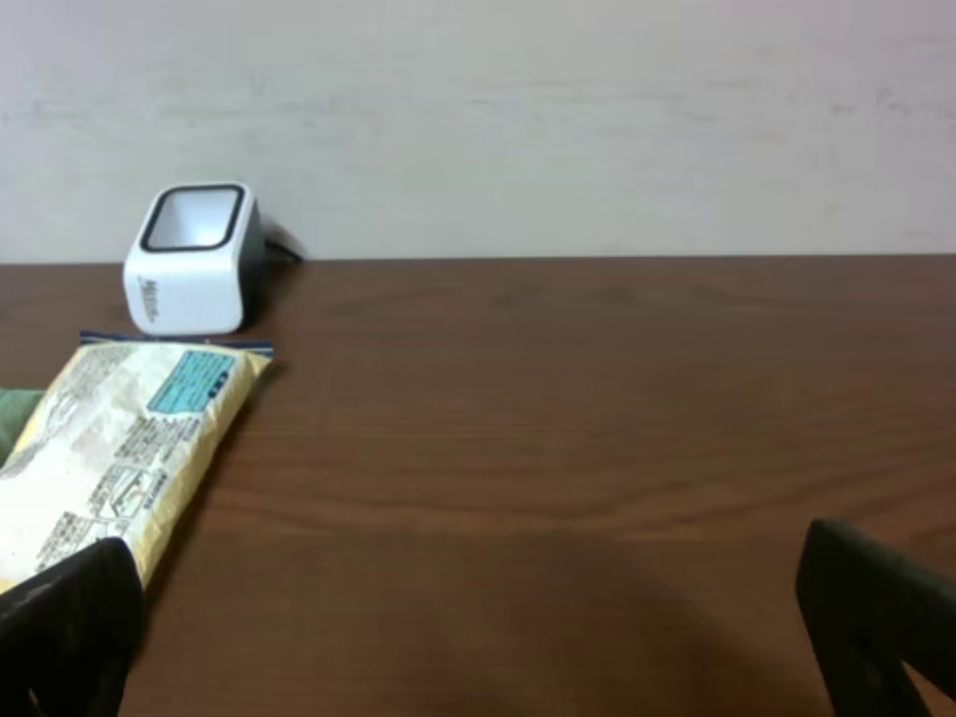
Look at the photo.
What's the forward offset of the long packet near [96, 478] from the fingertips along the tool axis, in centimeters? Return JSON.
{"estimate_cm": 19.2}
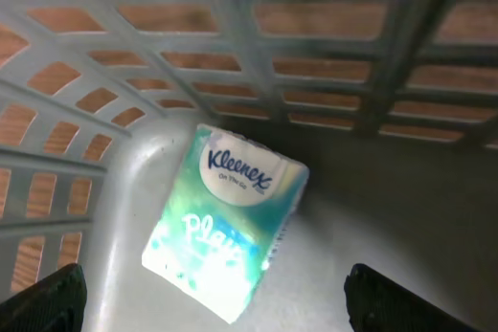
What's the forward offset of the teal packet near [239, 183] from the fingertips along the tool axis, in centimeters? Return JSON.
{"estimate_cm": 4.7}
